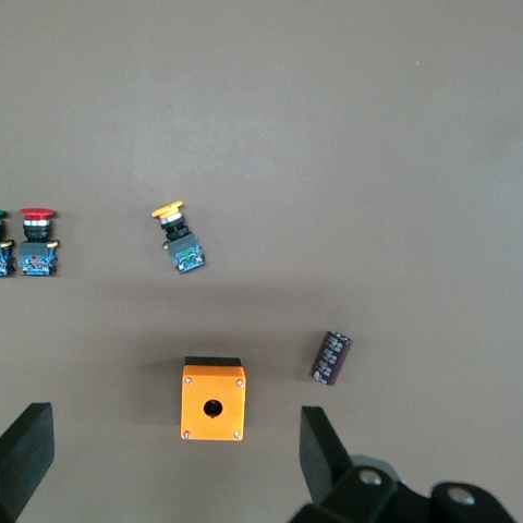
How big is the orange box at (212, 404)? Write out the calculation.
Actual span ≈ 9.6 cm
Edge pixels: (212, 439), (214, 357)
Apparent span = √((214 - 212)² + (439 - 357)²) = 82 px
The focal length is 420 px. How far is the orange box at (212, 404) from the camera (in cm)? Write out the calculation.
Distance = focal length × actual span / apparent span = 420 × 9.6 / 82 = 49.2 cm
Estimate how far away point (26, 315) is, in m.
0.526
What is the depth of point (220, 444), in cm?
55.4
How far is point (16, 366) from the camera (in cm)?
53.5
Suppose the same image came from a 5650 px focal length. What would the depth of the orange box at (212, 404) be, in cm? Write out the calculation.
Distance = focal length × actual span / apparent span = 5650 × 9.6 / 82 = 661.5 cm
